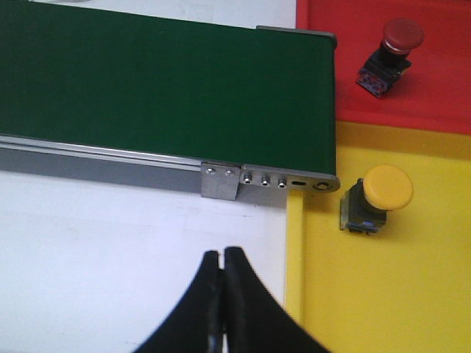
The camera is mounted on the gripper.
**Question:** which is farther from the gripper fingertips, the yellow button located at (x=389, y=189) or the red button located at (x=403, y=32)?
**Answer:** the red button

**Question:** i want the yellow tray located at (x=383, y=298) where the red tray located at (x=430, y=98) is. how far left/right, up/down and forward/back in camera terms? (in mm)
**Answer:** 92 mm right / 191 mm up / 96 mm forward

